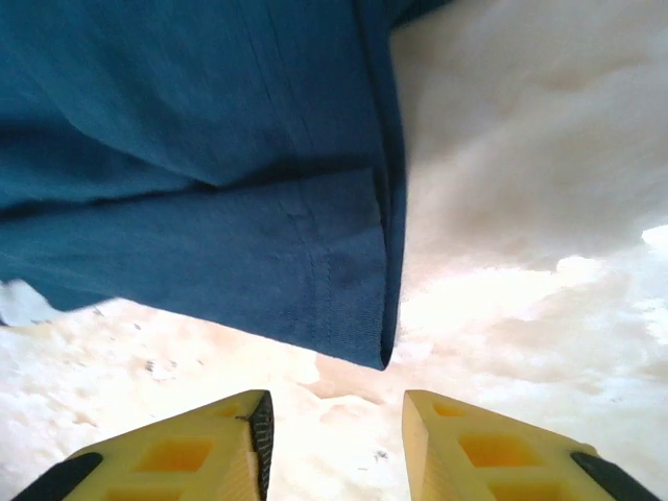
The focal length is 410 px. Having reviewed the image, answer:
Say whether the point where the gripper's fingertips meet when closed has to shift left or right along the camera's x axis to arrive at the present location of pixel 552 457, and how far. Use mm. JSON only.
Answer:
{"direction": "right", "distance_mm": 33}

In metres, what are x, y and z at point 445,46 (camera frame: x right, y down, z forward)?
(0.028, -0.053, 0.103)

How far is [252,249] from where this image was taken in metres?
0.14

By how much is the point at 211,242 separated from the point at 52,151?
0.06 meters

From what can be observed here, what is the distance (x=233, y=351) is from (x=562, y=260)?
13.5 centimetres

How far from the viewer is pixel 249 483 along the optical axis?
0.08 metres

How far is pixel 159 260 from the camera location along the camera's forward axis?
0.16 m

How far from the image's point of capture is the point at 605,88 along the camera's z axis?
0.307 ft

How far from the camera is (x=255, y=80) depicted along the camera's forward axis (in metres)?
0.11

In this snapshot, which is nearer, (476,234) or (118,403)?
(476,234)

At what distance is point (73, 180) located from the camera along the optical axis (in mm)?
136

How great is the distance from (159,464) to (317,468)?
14.5cm

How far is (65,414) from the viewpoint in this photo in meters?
0.28

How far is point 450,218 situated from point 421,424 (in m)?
0.06

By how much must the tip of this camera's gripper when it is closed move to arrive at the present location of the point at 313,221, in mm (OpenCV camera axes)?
(-7, -46, 34)

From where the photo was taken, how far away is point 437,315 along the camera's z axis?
0.445 feet

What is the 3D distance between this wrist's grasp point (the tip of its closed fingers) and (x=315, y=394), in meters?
0.08

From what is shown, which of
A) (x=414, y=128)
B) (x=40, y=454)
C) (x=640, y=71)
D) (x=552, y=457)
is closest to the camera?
(x=552, y=457)

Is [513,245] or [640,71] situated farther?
[513,245]

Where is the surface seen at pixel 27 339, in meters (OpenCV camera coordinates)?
(-0.193, 0.053, 0.256)

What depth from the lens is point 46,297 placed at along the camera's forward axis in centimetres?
20.3

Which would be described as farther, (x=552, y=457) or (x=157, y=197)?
(x=157, y=197)

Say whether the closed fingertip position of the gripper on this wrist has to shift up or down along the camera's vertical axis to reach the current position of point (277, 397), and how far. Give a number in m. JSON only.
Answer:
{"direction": "down", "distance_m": 0.029}

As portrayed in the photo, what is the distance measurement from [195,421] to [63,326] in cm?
20.3

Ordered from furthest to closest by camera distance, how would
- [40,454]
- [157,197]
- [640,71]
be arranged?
[40,454] > [157,197] > [640,71]

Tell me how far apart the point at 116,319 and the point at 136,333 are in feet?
0.04

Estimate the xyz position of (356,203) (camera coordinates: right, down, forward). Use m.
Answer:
(0.007, -0.015, 0.122)
